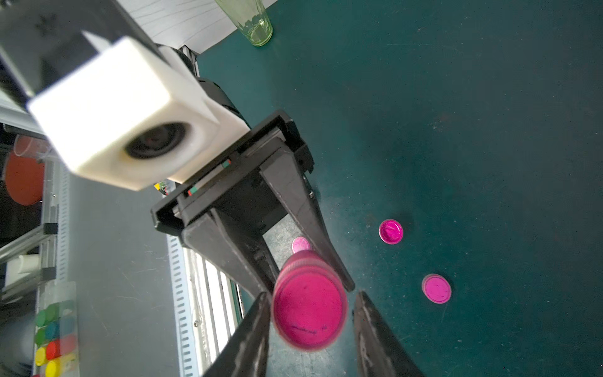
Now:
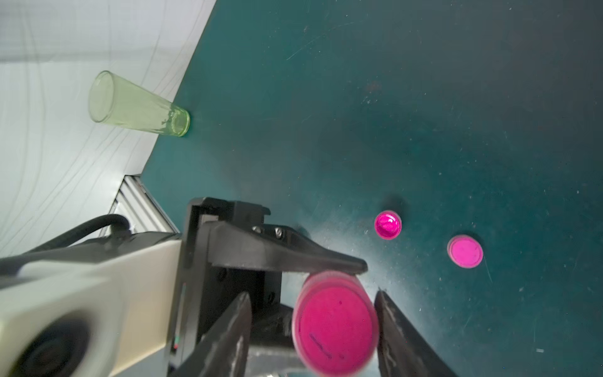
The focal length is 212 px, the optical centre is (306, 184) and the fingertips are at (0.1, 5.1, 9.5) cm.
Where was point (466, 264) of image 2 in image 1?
[431, 298]
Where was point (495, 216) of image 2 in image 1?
[475, 279]
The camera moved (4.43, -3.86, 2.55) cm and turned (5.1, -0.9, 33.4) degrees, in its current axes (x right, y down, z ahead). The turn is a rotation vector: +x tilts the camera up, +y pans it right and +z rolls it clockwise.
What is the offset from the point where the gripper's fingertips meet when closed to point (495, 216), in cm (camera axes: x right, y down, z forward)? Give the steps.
Same point in image 1: (475, 279)
Lens distortion: small, but non-square pixels can throw off triangulation
Estimated depth ≈ 24.8 cm
Right of the camera = (x - centre x) · depth / focal length = (495 - 306) · 24.8 / 212 = 22.1 cm
Down from the camera = (y - centre y) · depth / focal length = (216 - 184) · 24.8 / 212 = 3.7 cm
From the fingertips = (right, down, depth) - fingertips = (22.1, 3.7, 24.8) - (0.1, 5.1, 9.5) = (22.0, -1.4, 15.3) cm
Is that point where the fingertips would close? no
